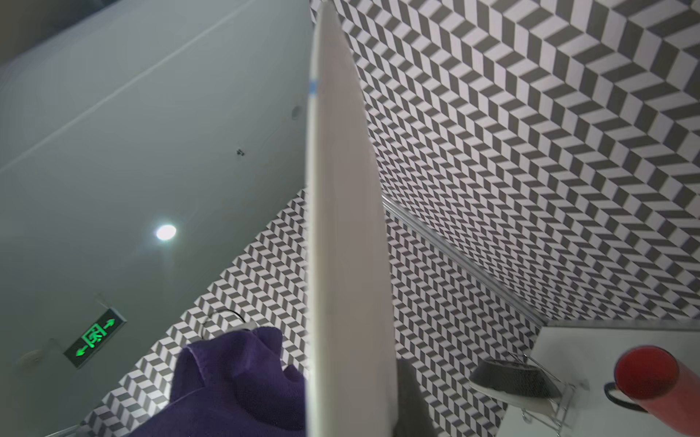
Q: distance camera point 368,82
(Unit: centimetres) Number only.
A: 53.7
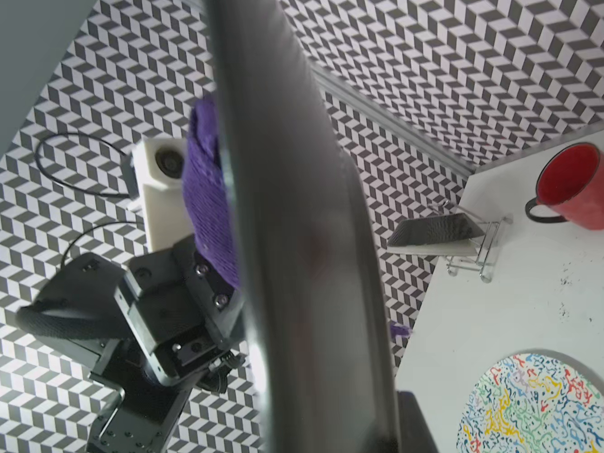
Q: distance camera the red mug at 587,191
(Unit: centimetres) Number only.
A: 32.4
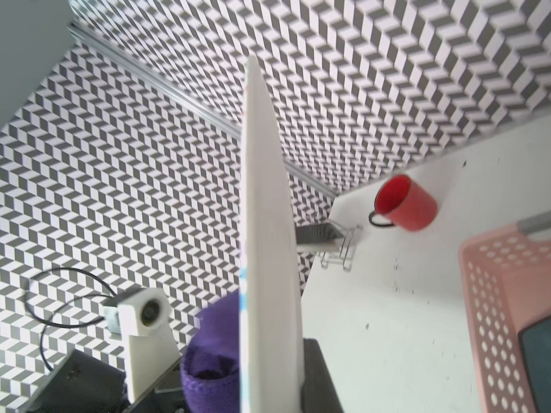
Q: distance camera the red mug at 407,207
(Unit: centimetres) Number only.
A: 43.4
